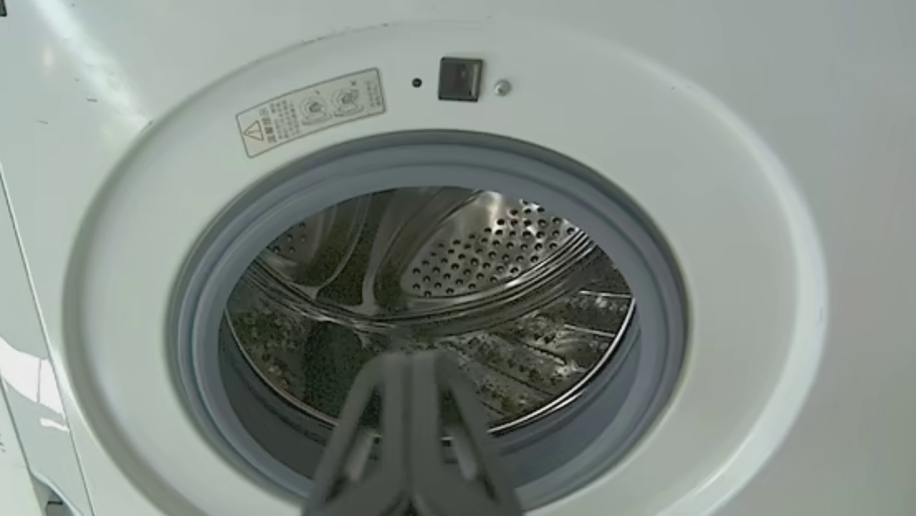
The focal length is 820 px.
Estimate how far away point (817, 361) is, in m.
0.521
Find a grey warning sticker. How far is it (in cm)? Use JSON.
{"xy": [343, 100], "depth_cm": 43.0}
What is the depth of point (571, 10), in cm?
38.2
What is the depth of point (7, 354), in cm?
51.7
